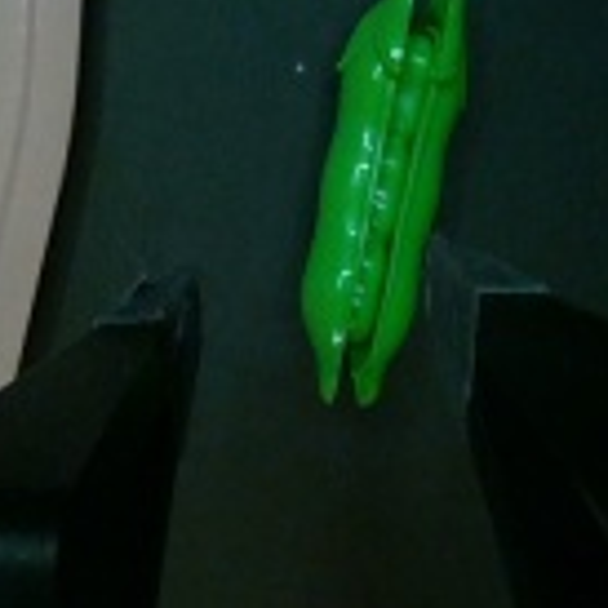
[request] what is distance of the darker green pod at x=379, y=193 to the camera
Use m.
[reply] Estimated at 0.180m.
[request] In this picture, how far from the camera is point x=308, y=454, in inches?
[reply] Point x=308, y=454 sits about 8.2in away.
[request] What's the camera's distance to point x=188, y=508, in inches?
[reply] Approximately 8.3in.
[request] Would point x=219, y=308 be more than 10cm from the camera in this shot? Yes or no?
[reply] yes
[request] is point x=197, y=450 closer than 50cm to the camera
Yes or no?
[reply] yes
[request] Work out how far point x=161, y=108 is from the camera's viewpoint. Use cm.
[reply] About 20.0cm from the camera.
